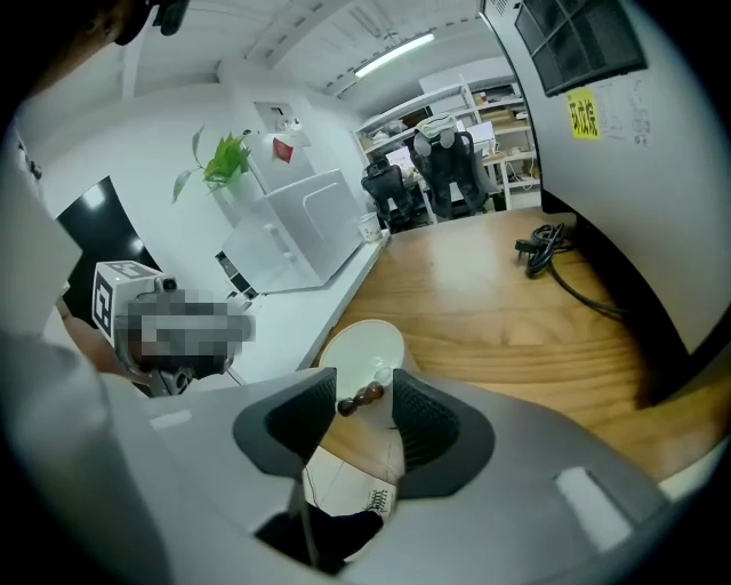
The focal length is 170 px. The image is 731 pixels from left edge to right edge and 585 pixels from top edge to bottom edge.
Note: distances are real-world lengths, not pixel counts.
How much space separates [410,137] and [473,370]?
3.654 meters

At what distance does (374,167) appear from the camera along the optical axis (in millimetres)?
1858

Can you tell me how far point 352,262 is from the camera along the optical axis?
0.495 meters

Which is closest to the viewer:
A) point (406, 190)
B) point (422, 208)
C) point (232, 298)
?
point (232, 298)

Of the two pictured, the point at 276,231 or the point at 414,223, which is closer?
the point at 276,231

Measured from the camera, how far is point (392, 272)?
0.405 meters

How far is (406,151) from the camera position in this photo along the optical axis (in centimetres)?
211.8

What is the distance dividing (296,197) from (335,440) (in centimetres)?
45.5

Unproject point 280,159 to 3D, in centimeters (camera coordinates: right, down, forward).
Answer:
(-53.5, -81.1, 86.4)

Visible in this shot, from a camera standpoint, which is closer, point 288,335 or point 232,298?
point 288,335

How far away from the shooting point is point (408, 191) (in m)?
2.159

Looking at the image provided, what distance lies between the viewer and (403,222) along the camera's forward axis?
241.4cm

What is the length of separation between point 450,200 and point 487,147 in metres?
0.947

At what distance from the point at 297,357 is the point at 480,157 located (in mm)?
1719

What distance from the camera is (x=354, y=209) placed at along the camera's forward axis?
0.536 m

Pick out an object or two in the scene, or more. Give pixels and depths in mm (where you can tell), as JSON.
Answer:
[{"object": "container", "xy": [361, 347], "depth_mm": 148}, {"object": "dark beaded handle", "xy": [359, 398]}]

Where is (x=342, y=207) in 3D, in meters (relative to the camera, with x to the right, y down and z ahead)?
(-0.072, -0.245, 0.485)

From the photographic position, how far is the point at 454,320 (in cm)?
23.1
